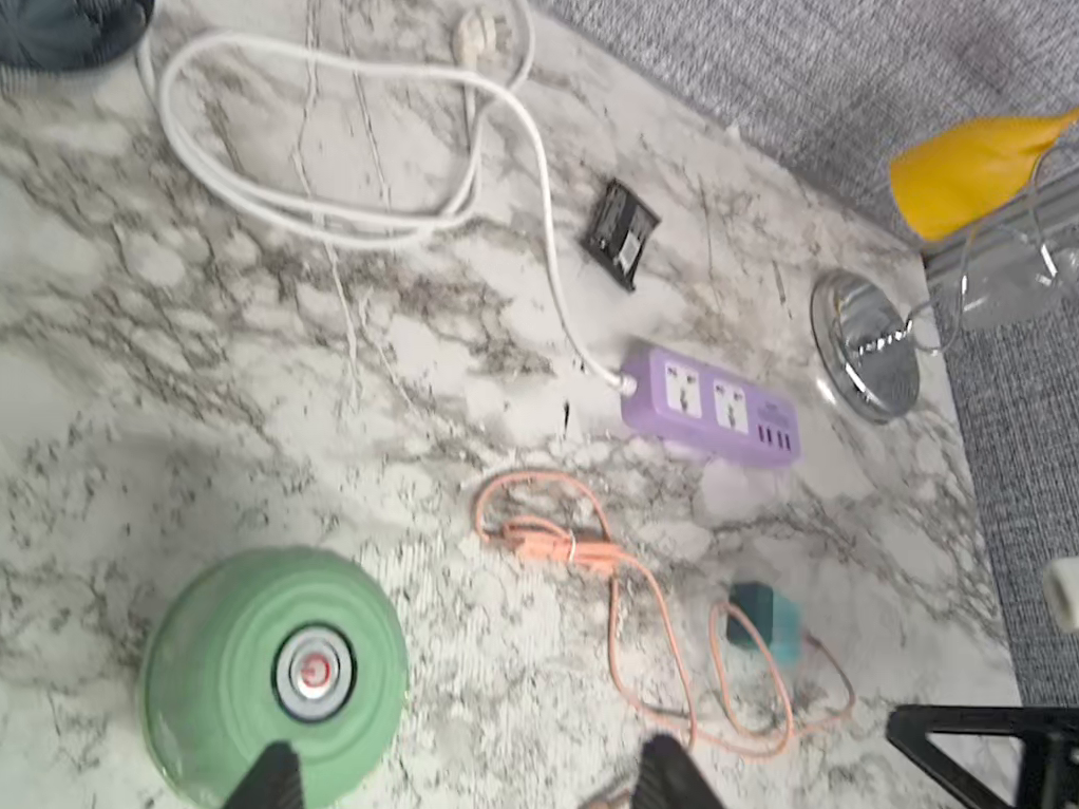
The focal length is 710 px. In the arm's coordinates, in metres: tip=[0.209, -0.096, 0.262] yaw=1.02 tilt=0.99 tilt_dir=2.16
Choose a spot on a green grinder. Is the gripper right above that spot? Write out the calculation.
Green grinder: pixel (270, 678)
Spot straight below the gripper: (196, 724)
Error right in the picture ≈ 0.018 m
Error up in the picture ≈ 0.012 m
Picture right, in the arm's axes = (cos(yaw), sin(yaw)) = (cos(1.02), sin(1.02)) = (0.523, 0.852)
Picture up, in the arm's axes = (-sin(yaw), cos(yaw)) = (-0.852, 0.523)
Move = error right * picture right + error up * picture up = 0.018 * (0.523, 0.852) + 0.012 * (-0.852, 0.523) = (-0.001, 0.022) m
Target = tip + move = (0.209, -0.096) + (-0.001, 0.022) = (0.208, -0.074) m
Length of the move = sqrt((-0.001)^2 + 0.022^2) = 0.022 m
Lined up (within 0.02 m)? 0.022 >= 0.02, so no
